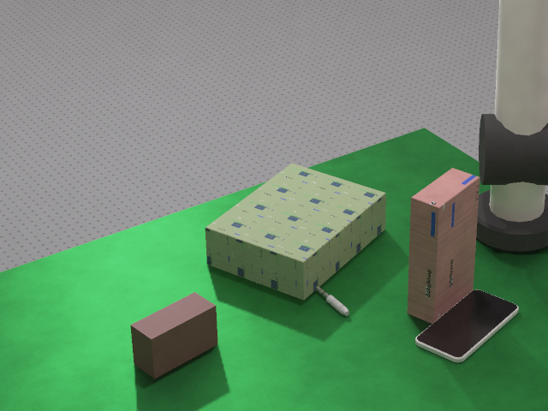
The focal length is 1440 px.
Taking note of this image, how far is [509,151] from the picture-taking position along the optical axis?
6.369 feet

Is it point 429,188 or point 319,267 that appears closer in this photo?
point 429,188

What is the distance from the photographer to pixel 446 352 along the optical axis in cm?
179.6

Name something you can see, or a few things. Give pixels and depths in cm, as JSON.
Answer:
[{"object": "phone", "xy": [467, 325], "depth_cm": 184.3}]

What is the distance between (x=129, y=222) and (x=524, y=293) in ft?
5.780

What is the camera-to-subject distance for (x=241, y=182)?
145.32 inches

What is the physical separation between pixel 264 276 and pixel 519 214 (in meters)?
0.369

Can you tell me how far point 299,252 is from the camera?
6.244 ft

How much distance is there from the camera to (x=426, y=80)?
13.693 feet

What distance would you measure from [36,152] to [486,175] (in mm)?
2108

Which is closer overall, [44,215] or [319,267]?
[319,267]

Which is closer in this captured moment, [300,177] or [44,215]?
[300,177]

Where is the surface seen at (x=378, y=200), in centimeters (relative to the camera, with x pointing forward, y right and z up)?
(201.6, 14.6, 0.7)

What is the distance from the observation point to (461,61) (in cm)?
428.2

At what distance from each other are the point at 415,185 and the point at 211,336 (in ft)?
1.627

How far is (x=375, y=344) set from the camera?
5.994 ft

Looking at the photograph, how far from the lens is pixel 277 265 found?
1.912 metres

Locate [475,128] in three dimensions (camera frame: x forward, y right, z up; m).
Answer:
(3.915, 0.549, 0.209)
